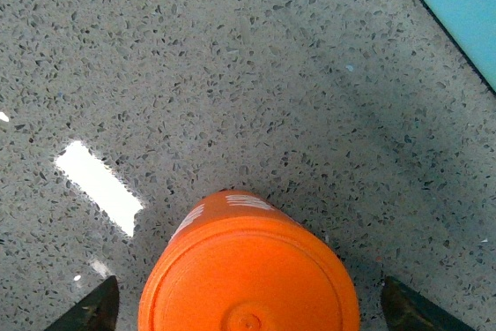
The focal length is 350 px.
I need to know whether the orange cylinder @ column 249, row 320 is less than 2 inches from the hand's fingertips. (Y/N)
Y

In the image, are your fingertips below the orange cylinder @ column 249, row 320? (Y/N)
N

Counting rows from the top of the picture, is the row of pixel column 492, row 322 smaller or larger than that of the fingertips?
larger

